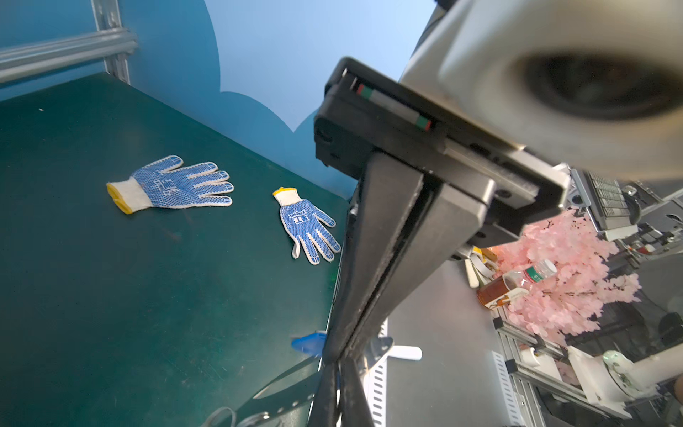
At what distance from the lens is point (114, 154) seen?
486mm

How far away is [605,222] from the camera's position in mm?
474

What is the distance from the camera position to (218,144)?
0.63 metres

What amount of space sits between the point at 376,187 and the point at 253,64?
0.66m

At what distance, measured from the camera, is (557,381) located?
0.65m

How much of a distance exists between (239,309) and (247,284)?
0.153ft

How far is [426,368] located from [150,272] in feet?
1.85

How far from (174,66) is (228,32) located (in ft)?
0.58

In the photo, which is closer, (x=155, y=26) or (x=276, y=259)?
(x=276, y=259)

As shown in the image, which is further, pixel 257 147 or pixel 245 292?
pixel 257 147

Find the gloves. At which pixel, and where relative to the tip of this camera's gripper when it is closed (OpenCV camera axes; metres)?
(173, 185), offset (-0.337, -0.152, 0.403)

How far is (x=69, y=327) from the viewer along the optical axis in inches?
12.49

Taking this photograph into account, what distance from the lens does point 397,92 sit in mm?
90

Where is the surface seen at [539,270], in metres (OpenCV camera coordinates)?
(0.526, 0.077, 0.617)

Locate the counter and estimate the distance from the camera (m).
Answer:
[111, 296], 0.355 m

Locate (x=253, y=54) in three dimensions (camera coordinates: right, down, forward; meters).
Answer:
(-0.196, -0.407, 0.569)

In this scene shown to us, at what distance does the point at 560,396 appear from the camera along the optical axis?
2.119 ft

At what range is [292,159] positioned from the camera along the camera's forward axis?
727 millimetres

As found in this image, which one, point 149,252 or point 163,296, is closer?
point 163,296
